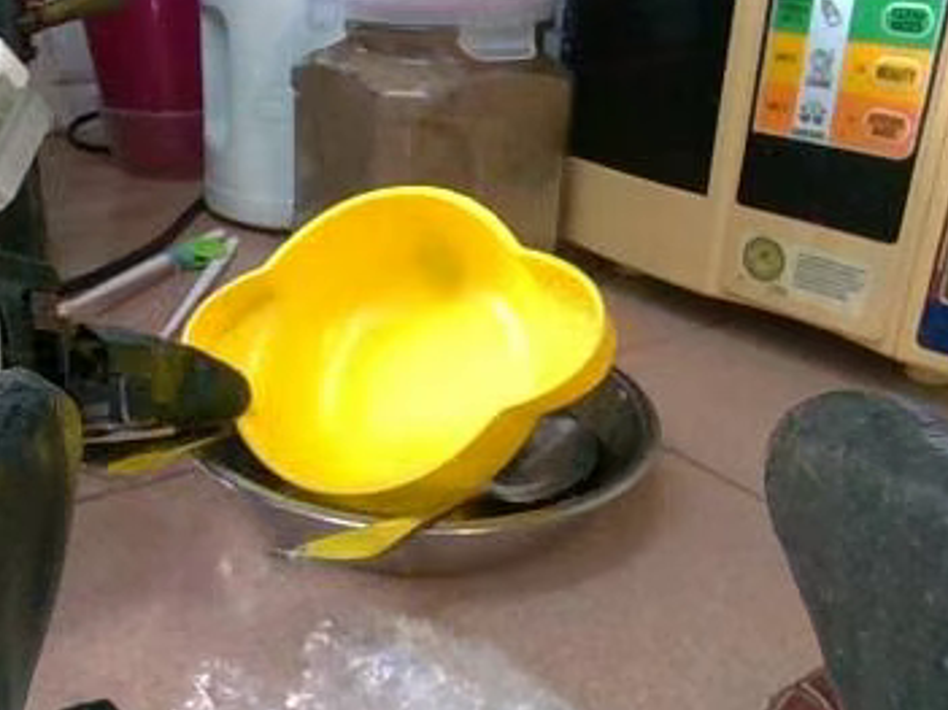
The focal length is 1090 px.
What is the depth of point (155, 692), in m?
0.285
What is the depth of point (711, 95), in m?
0.463
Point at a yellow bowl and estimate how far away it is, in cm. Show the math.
Pixel: (406, 344)
Edges: (266, 466), (514, 241)
Size in the image = √((514 - 266)² + (466 - 241)²) = 335 px
Real size ≈ 10.8 cm
Distance from the camera = focal length · real size / size in the image = 1090 · 10.8 / 335 = 35.1 cm
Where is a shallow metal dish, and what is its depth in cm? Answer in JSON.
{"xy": [490, 533], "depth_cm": 31.8}
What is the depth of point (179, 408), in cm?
31.4
